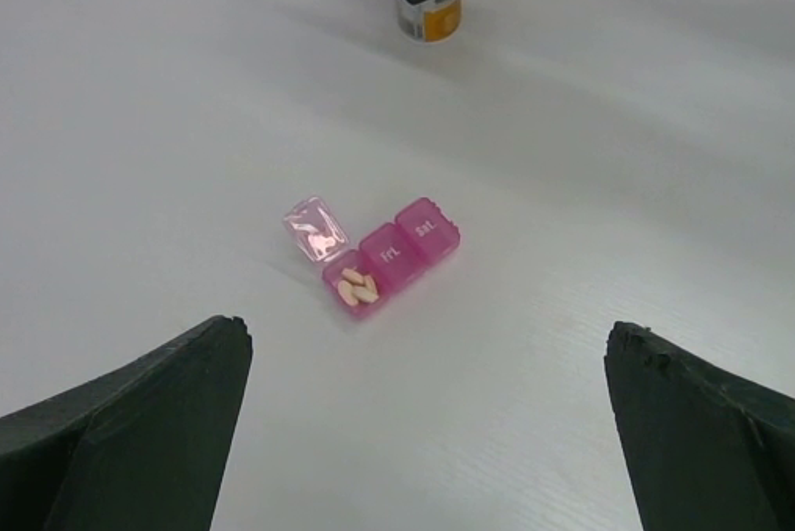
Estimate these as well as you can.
Prompt: Counting everything to the gripper's right as seen by the camera, is the lid one of the things counted?
Response: no

Prompt: Which edge of the image, right or left, is the lid closer to than the gripper is?
Response: left

